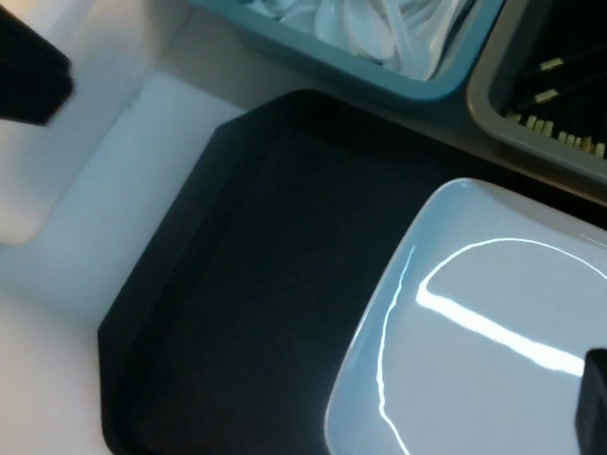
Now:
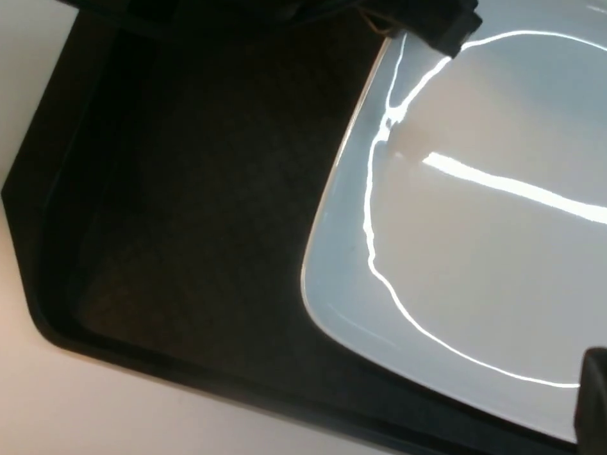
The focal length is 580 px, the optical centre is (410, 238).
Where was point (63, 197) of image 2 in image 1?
[144, 335]
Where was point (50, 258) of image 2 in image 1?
[125, 384]
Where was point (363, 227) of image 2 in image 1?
[377, 377]
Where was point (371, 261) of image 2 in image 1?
[381, 407]
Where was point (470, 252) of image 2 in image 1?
[458, 408]
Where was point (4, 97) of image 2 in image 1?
[104, 246]
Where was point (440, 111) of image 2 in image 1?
[444, 291]
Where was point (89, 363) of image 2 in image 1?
out of view
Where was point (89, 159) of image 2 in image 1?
[167, 305]
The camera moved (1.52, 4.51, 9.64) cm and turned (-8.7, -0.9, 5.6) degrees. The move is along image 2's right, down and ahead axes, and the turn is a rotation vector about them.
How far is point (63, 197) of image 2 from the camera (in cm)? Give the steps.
Same point in image 1: (144, 335)
Lens distortion: small
Corrected for the turn = (144, 335) rotated by (8.7, 0.9, -5.6) degrees = (165, 270)
Parallax in x = 165 - 63 = 102 px
Pixels from centre = 165 - 410 = -245 px
Depth = (focal length · move right - pixels from centre · move ahead) / parallax = (580 · 1.52 - (-245) · 9.64) / 102 = (881.6 - (-2361.8)) / 102 = 3243.4 / 102 = 31.8 cm
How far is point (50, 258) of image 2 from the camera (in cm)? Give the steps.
Same point in image 1: (125, 384)
Lens distortion: small
Corrected for the turn = (125, 384) rotated by (8.7, 0.9, -5.6) degrees = (155, 318)
Parallax in x = 155 - 50 = 105 px
Pixels from centre = 155 - 410 = -255 px
Depth = (focal length · move right - pixels from centre · move ahead) / parallax = (580 · 1.52 - (-255) · 9.64) / 105 = (881.6 - (-2458.2)) / 105 = 3339.8 / 105 = 31.8 cm
